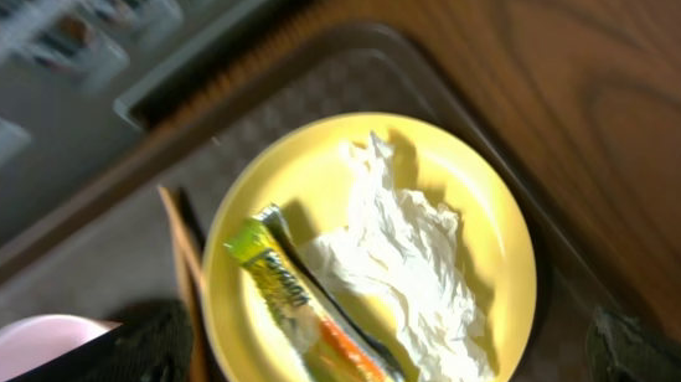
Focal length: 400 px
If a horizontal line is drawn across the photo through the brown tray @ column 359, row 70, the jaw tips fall below it.
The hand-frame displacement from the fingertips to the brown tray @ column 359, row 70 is 2 centimeters to the left, 3 centimeters up and 21 centimeters forward.
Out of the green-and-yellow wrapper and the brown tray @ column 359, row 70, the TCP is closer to the green-and-yellow wrapper.
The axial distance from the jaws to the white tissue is 12 centimeters.
